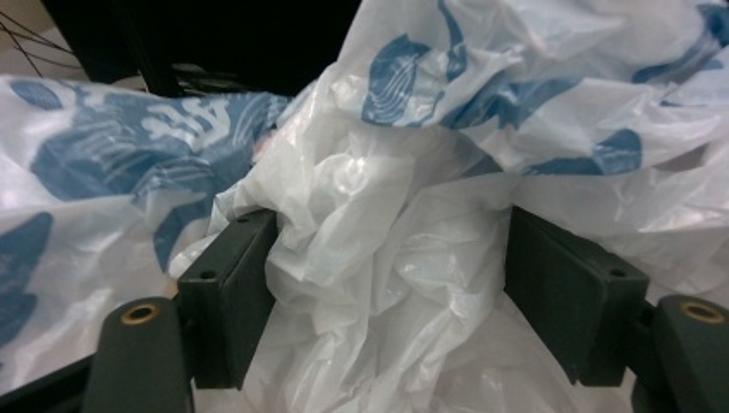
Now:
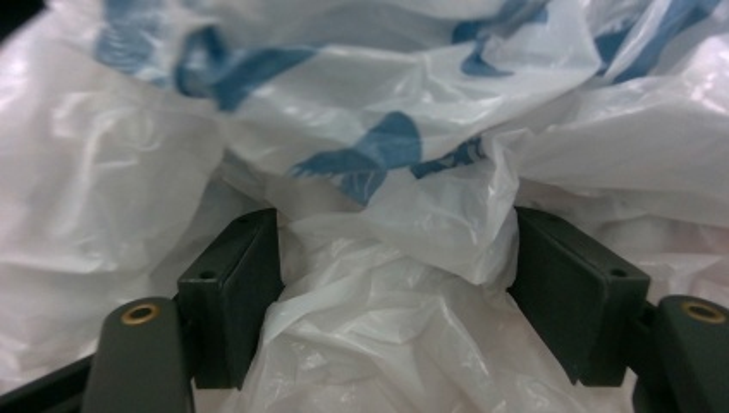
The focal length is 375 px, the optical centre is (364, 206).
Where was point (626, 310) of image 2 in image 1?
on the gripper
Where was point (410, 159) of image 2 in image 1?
moved
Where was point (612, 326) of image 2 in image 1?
on the gripper
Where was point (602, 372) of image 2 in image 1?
on the gripper
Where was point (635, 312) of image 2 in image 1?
on the gripper
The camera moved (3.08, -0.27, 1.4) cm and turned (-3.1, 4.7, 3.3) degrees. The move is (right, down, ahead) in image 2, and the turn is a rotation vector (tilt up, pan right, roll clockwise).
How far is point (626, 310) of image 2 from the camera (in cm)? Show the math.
Same point in image 1: it moves with the camera, so can't triangulate
Estimated depth ≈ 6.8 cm
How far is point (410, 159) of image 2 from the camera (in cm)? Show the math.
Same point in image 1: it moved, so can't triangulate
Estimated depth ≈ 7.0 cm
